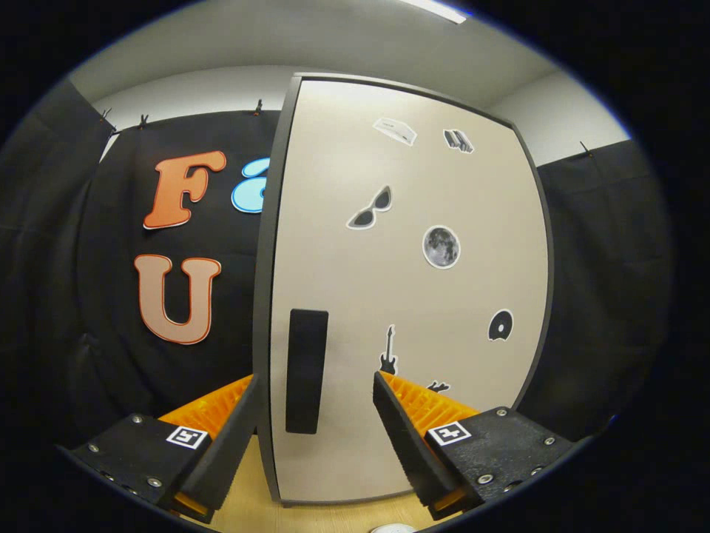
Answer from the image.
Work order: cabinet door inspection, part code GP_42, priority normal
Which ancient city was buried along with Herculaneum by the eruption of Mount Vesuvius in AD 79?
Pompeii

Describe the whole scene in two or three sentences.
A wide-angle view shows a pale, dark-edged door or panel with a black handle and several black, white and grey stickers on it. Behind it, black cloth hangs on the walls with large colourful letters attached on the left. Two gripper fingers with orange inner parts reach in from the bottom.

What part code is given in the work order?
GP_42

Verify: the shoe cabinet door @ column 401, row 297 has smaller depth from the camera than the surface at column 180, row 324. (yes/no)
Yes.

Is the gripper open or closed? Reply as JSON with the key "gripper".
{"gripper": "open"}

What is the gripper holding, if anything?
The gripper isn't holding anything.

